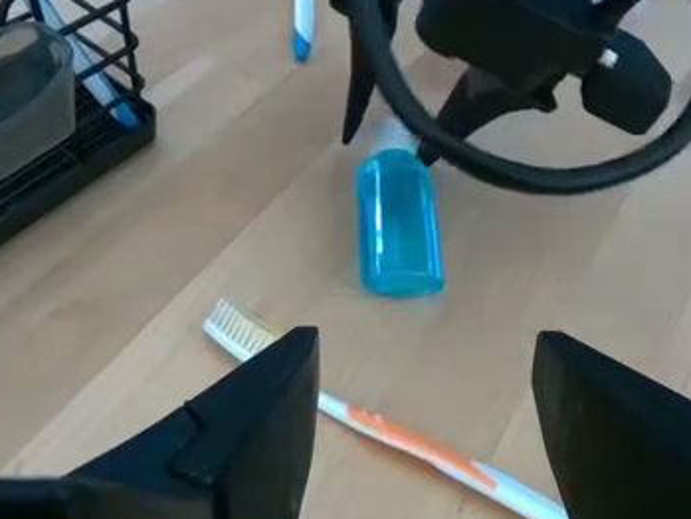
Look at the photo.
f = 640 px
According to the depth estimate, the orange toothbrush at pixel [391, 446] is 0.243 meters from the camera.
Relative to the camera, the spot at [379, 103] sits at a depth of 0.350 meters.
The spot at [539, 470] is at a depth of 0.245 meters.
